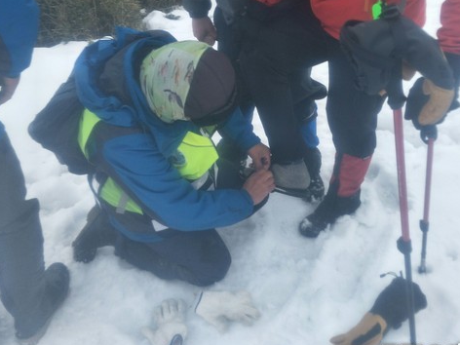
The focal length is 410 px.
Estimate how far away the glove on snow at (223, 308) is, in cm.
189.5
